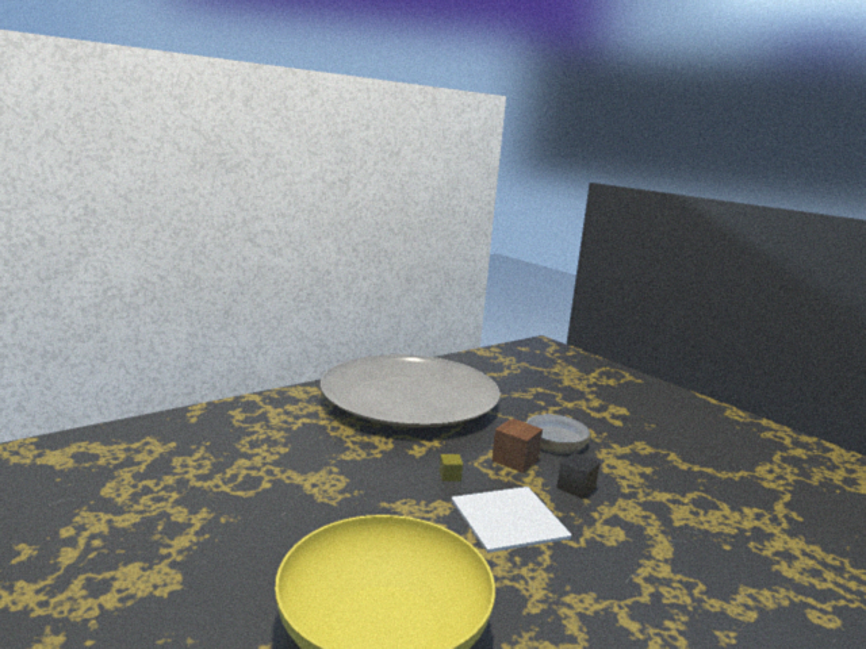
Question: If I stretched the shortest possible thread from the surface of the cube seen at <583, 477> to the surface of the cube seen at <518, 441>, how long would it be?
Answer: 4.4 cm.

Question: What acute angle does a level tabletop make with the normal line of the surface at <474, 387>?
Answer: 65 deg.

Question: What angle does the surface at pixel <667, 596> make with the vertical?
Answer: 90 deg.

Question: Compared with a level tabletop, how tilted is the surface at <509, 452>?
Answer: 90 deg.

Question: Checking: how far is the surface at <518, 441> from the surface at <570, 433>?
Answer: 13.2 cm.

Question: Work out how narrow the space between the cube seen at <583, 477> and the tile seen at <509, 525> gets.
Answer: 3.5 cm.

